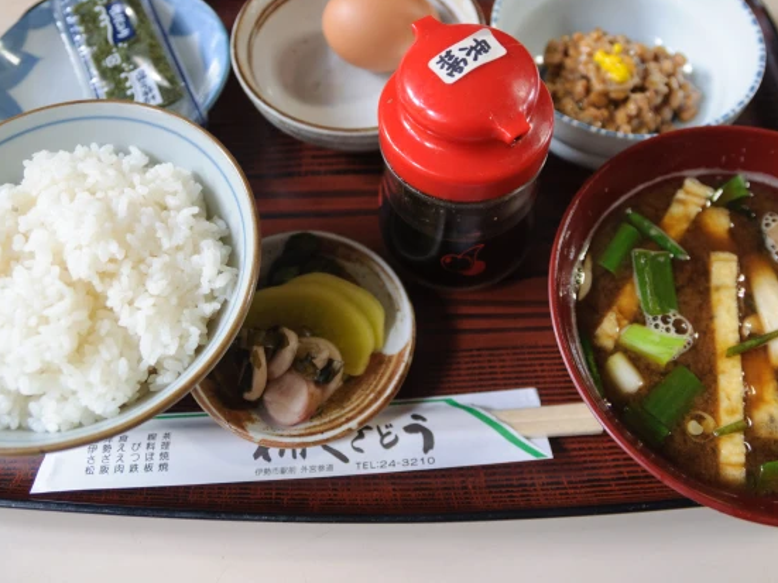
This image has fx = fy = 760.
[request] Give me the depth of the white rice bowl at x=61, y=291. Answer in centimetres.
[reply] It's 22.4 centimetres away.
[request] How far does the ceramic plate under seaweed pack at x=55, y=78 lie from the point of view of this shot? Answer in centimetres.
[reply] 34.0 centimetres.
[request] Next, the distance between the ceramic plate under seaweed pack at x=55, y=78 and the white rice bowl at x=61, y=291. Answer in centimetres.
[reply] Somewhere around 15.4 centimetres.
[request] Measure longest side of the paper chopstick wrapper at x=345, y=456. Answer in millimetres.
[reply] Maybe 170 millimetres.
